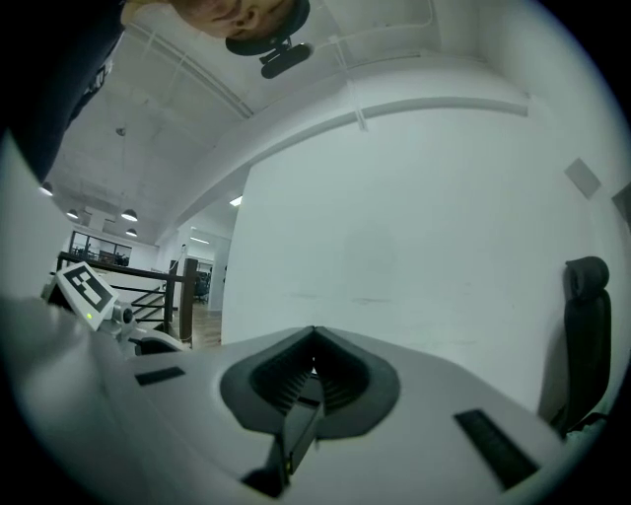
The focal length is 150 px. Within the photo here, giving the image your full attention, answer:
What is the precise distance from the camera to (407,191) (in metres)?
0.531

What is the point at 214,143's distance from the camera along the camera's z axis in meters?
2.019

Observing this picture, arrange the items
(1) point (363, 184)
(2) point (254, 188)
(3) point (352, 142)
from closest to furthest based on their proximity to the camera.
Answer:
1. (1) point (363, 184)
2. (3) point (352, 142)
3. (2) point (254, 188)

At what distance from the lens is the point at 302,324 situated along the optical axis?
624mm

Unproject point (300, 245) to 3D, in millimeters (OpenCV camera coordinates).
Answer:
(-86, -41, 711)

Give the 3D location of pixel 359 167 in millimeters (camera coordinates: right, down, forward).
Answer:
(202, -422, 651)

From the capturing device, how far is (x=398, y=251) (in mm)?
513

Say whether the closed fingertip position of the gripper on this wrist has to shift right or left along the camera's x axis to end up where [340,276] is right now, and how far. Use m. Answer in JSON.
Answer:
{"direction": "right", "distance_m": 0.099}

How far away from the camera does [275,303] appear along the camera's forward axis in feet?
2.326

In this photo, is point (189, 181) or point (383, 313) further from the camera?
point (189, 181)

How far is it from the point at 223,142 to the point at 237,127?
0.321 m

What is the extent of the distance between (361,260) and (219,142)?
290.6 cm

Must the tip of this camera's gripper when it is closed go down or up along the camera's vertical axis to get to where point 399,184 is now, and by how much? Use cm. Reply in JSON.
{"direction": "up", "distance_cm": 34.4}

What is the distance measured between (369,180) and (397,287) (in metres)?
0.472

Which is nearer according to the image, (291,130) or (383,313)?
(383,313)

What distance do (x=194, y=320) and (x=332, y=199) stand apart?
4.065m

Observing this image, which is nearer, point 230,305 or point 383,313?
point 383,313

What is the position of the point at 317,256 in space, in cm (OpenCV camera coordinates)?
(0.0, 1.5, 65.5)

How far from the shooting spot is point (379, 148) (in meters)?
0.622

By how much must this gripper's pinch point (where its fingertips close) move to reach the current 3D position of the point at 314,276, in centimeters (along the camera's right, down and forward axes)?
(-1.0, 4.8, 54.0)

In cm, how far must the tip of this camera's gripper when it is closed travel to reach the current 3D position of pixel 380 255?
50.0

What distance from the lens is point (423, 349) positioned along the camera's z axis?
0.402 metres

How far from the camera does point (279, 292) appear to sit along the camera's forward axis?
71.0 cm

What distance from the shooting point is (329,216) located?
2.194 feet

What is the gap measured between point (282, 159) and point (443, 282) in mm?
1149

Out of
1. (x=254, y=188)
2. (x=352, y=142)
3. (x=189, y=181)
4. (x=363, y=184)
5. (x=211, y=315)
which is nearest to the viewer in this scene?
(x=363, y=184)

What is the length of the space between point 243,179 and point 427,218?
1552 millimetres
